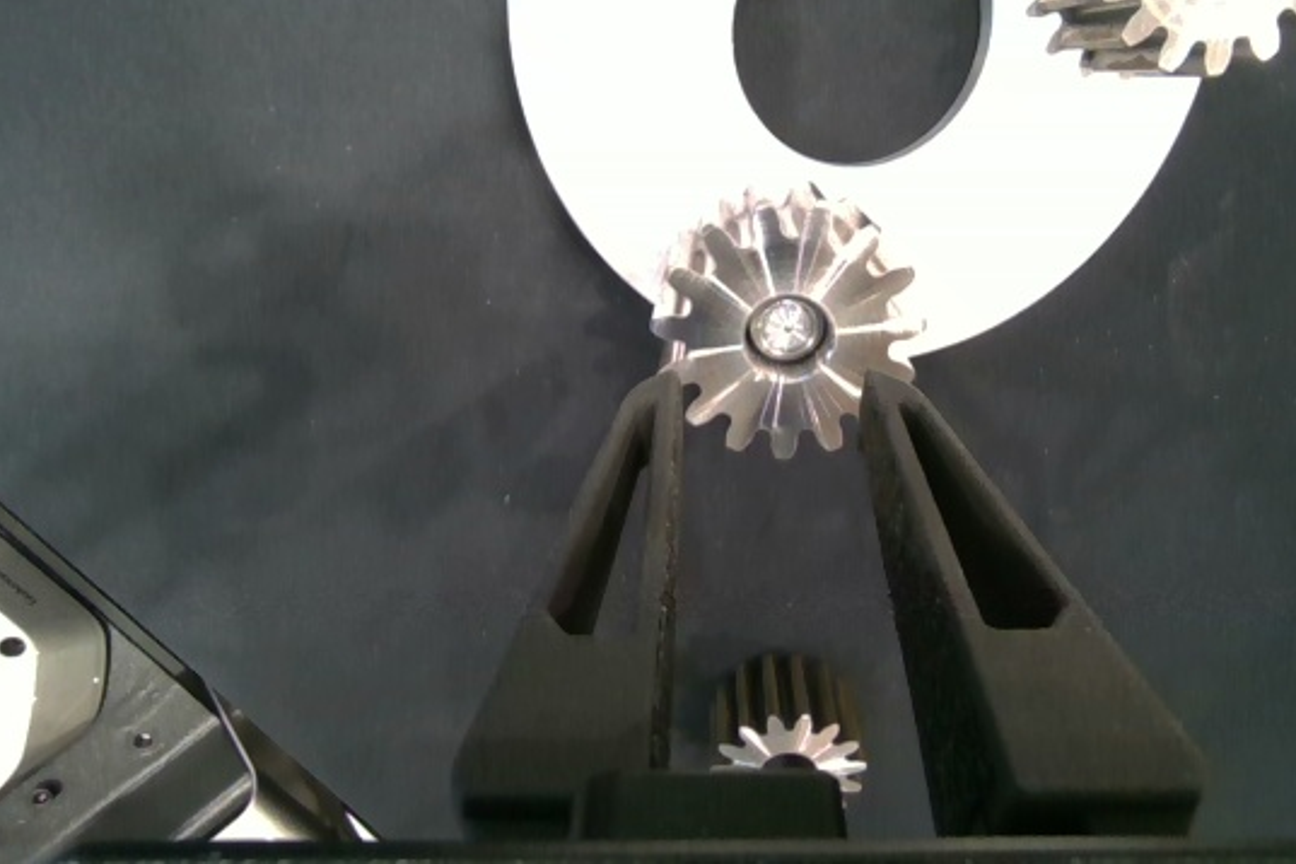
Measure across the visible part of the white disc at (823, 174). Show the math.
Real size ≈ 12.8 cm
Edge pixels: (549, 174), (1154, 174)
Apparent size = 1154 - 549 = 605 px
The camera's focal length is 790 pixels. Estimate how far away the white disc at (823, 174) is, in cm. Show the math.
Distance from the camera = focal length × real size / apparent size = 790 × 12.8 / 605 = 16.7 cm
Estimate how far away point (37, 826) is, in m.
0.30
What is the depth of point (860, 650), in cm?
22.3
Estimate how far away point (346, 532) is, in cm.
21.0
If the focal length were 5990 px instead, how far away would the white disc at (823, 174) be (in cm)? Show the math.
Distance from the camera = focal length × real size / apparent size = 5990 × 12.8 / 605 = 126.7 cm
